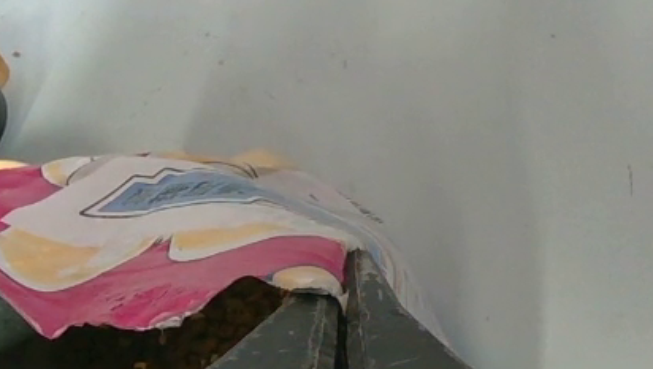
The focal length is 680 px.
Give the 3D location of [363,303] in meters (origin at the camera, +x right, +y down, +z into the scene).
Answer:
(0.006, 0.019, 0.108)

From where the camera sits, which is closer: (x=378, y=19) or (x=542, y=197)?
(x=542, y=197)

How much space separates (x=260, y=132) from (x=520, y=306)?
0.774ft

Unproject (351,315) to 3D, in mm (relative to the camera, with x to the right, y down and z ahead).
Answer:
(4, 20, 104)

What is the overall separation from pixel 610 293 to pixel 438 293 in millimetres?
116

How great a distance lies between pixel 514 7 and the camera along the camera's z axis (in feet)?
1.936

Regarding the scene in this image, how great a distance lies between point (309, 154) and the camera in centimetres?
52.6

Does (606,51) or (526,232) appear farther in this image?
(606,51)

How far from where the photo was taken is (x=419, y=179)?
0.508 metres

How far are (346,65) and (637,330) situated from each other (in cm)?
30.0

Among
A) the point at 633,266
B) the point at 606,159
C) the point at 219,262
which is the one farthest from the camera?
the point at 606,159

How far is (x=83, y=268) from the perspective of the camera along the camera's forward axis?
0.146 meters

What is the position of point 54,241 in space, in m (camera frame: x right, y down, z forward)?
(-0.061, 0.013, 0.155)

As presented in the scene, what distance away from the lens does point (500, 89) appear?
21.48 inches

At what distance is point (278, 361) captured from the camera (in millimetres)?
86

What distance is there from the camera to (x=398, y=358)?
87 millimetres

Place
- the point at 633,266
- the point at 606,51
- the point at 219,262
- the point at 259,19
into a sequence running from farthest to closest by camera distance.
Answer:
the point at 259,19
the point at 606,51
the point at 633,266
the point at 219,262

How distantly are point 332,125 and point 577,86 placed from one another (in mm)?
201

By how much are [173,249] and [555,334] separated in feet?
1.175

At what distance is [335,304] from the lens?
0.109m

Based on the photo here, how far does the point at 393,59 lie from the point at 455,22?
6.7 centimetres

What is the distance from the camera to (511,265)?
1.536ft
